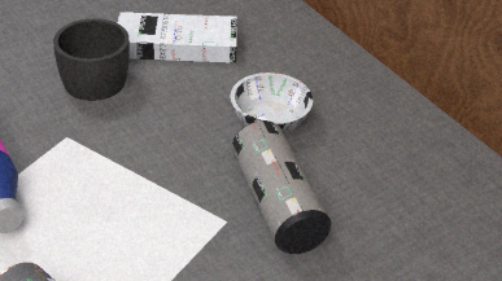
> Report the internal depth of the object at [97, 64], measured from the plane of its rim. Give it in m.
0.05
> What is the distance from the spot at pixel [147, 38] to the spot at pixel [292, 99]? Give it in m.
0.19
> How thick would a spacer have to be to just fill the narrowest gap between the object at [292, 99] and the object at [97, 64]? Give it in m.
0.12
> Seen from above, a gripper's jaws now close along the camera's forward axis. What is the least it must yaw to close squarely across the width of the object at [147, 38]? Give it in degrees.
0
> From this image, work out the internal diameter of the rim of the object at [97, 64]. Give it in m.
0.07
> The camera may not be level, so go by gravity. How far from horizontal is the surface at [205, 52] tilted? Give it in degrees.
89
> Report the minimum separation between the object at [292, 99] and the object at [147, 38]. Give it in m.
0.06
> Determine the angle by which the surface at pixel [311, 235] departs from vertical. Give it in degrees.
0
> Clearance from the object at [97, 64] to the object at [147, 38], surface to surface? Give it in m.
0.01
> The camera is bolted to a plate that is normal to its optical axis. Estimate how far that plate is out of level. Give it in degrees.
49
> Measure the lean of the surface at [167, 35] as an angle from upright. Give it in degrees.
90
